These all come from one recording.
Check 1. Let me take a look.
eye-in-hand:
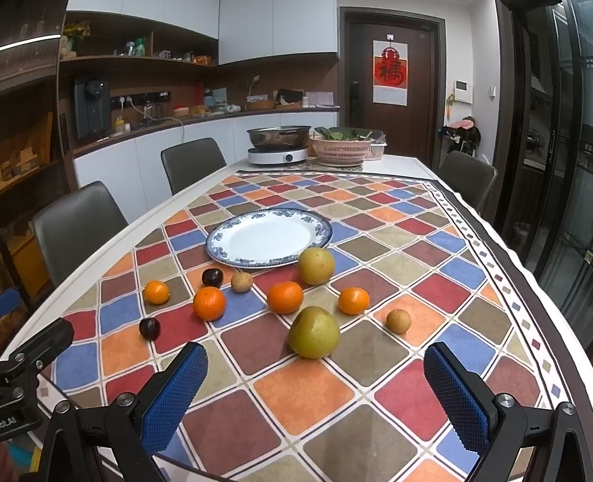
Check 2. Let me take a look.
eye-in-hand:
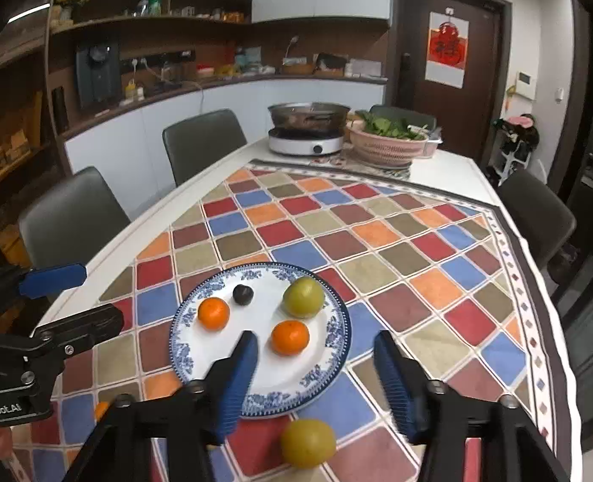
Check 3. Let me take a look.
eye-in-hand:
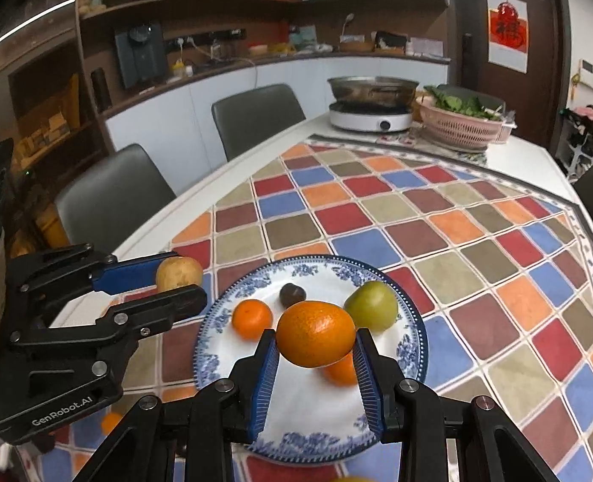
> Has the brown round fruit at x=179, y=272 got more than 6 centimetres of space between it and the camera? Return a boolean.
true
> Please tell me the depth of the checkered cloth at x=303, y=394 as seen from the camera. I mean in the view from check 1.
~20.1 centimetres
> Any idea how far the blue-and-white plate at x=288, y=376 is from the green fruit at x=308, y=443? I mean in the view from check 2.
~9.3 centimetres
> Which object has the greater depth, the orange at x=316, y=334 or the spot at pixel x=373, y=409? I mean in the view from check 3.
the orange at x=316, y=334
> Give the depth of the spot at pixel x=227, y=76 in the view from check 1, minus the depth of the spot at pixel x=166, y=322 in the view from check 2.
183.0 centimetres
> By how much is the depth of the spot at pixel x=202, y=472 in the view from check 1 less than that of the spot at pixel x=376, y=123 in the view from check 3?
47.6 centimetres
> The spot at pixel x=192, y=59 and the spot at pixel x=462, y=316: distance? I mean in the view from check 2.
~206.3 centimetres
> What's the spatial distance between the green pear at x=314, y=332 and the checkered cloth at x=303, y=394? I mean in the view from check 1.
~5.7 centimetres
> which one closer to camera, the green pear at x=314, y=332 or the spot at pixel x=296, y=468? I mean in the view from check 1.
the spot at pixel x=296, y=468
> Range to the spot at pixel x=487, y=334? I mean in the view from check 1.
~23.4 centimetres
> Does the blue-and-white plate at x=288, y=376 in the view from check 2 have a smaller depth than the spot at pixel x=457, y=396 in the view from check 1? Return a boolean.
false
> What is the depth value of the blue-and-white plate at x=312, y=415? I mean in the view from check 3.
~17.7 centimetres
